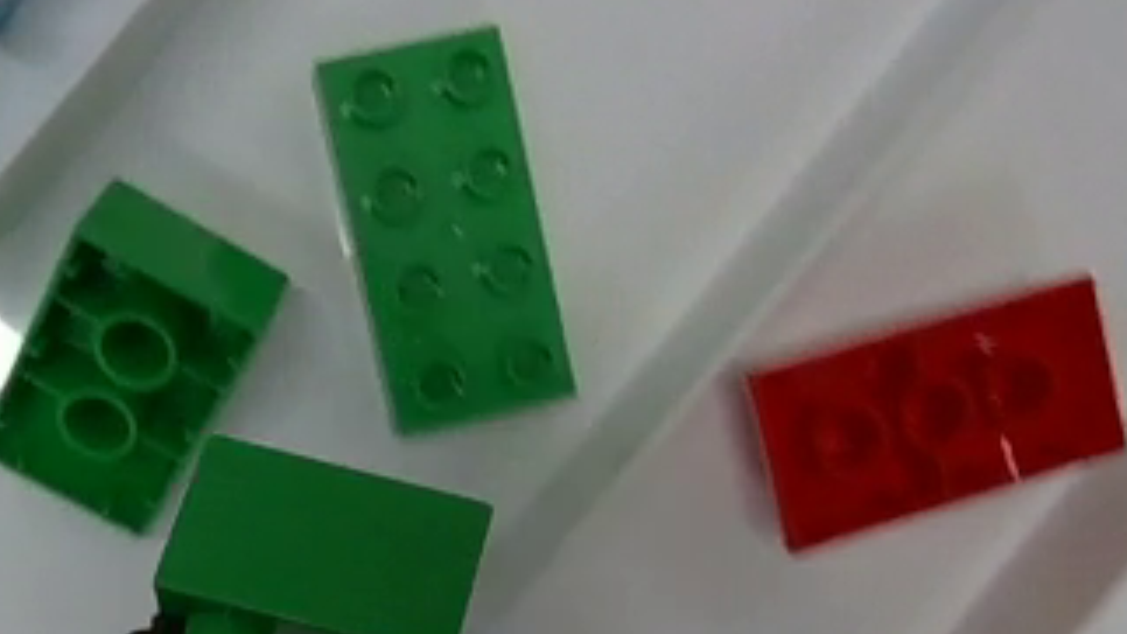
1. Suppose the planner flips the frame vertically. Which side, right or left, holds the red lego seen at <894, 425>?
right
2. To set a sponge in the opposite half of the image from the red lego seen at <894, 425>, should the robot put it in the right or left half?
left
